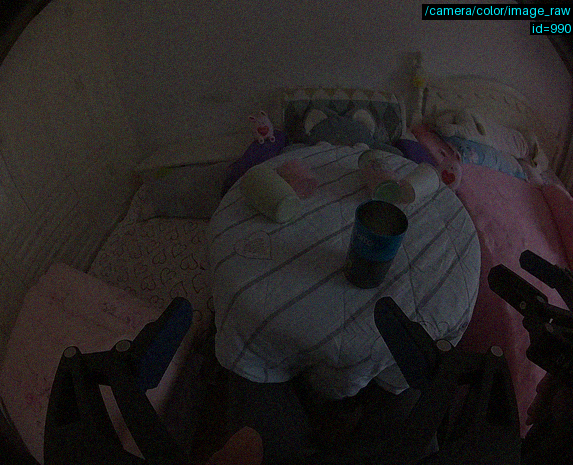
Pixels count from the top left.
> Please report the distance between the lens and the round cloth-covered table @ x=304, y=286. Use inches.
12.0 inches.
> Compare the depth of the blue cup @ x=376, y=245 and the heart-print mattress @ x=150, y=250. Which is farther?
The heart-print mattress.
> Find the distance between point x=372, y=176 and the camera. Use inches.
15.6 inches.
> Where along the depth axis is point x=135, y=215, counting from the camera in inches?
48.3 inches.
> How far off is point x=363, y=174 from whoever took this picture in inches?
17.6 inches.
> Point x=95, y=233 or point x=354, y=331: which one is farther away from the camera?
Point x=95, y=233.
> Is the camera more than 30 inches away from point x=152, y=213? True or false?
True.
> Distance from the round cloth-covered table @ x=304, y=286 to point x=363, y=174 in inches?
11.3 inches.
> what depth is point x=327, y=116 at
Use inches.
38.7 inches.
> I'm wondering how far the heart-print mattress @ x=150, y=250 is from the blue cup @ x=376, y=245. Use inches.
43.3 inches.
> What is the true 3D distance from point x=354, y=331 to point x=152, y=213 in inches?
50.4 inches.
